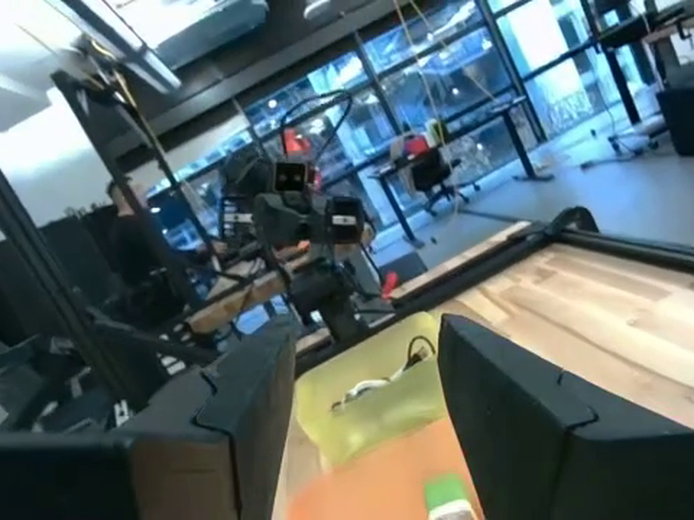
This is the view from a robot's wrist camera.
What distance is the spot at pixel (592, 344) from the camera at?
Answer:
48.7 cm.
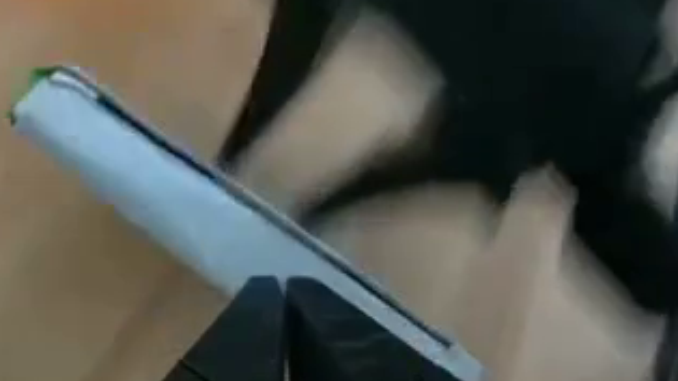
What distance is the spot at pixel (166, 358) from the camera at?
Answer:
18.6 cm.
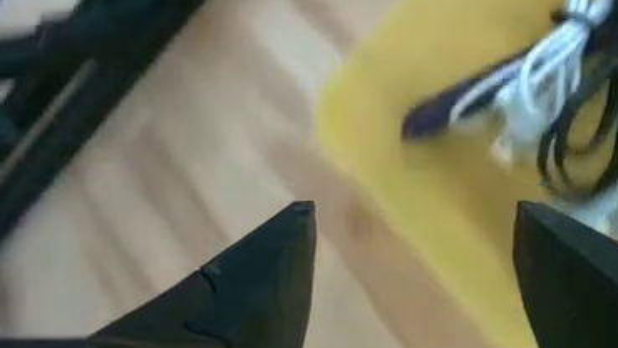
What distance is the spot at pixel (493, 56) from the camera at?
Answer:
24.7 cm.
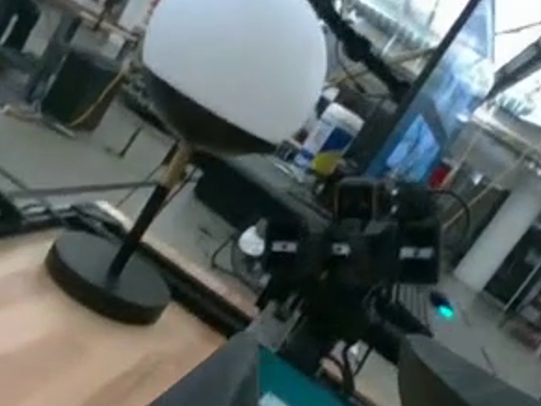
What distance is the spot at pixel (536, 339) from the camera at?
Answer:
453.9 cm.
